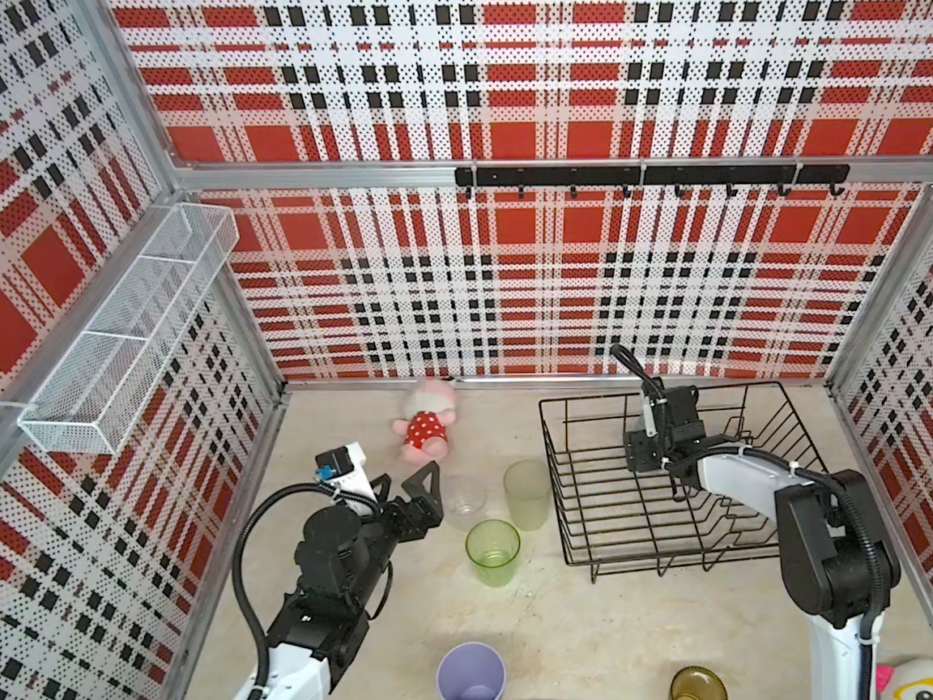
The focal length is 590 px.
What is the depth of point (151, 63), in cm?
81.0
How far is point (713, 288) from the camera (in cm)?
113.0
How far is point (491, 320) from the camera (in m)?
1.184
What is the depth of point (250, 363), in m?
1.179
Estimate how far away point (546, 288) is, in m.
1.128
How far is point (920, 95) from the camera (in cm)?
84.9
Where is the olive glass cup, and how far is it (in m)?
(697, 699), 0.834 m
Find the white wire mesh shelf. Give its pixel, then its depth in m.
(93, 397), 0.703 m
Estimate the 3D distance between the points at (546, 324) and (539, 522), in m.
0.418
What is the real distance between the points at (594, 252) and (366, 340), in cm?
49.2
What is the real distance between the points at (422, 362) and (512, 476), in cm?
43.4
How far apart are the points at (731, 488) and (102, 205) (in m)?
0.895
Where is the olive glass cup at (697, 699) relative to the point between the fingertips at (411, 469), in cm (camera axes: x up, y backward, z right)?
-32.6, -4.2, 39.5
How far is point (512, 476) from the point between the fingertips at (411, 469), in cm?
20.9
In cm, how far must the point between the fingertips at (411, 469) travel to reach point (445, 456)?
29.2
